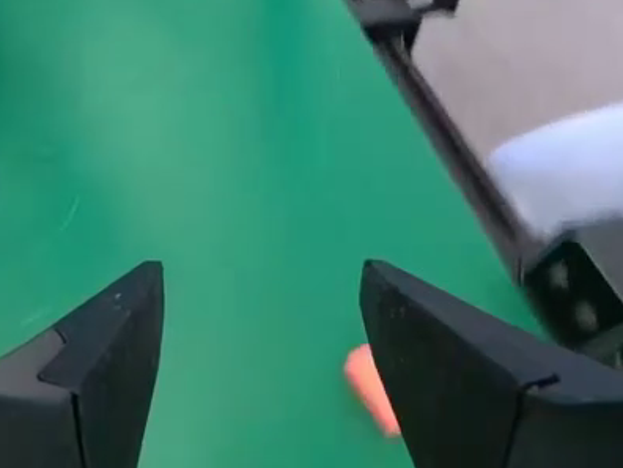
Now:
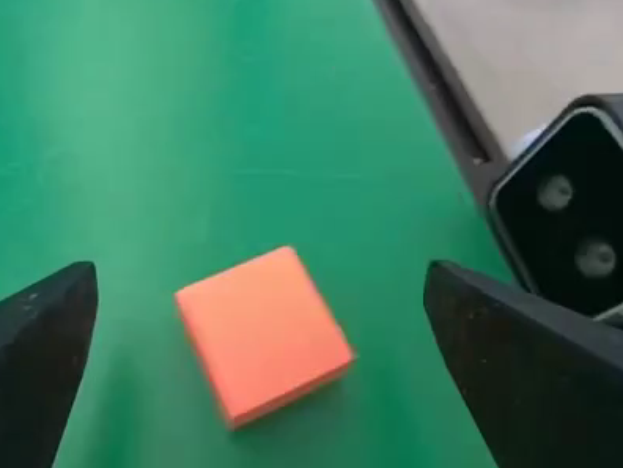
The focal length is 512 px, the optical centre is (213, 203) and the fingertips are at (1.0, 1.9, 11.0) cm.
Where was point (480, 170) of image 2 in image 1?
[509, 247]
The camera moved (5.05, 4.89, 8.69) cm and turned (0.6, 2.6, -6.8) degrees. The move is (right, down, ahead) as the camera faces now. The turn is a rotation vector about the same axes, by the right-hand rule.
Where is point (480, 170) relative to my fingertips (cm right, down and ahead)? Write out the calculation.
Match in image 1: (509, 247)
Lens distortion: small
Without the rotation = (509, 247) rotated by (-0.6, -2.6, 6.8) degrees = (472, 284)
Parallax in y = 284 − 170 = 114 px
Pixels from centre = 284 − 203 = 81 px
Depth = (focal length × move down − pixels from centre × move ahead) ÷ parallax = (512 × 4.89 − 81 × 8.69) ÷ 114 = (2503.68 − 703.89) ÷ 114 = 1799.79 ÷ 114 = 15.8 cm
Right of the camera = (x − centre x) × depth ÷ focal length = (480 − 213) × 15.8 ÷ 512 = 8.2 cm
Down from the camera = (y − centre y) × depth ÷ focal length = (170 − 203) × 15.8 ÷ 512 = -1.0 cm
Offset = (right, down, depth) − fingertips = (8.2, -1.0, 15.8) − (1.0, 1.9, 11.0) = (7.2, -2.9, 4.8) cm
Would the fingertips close on that exact spot? no
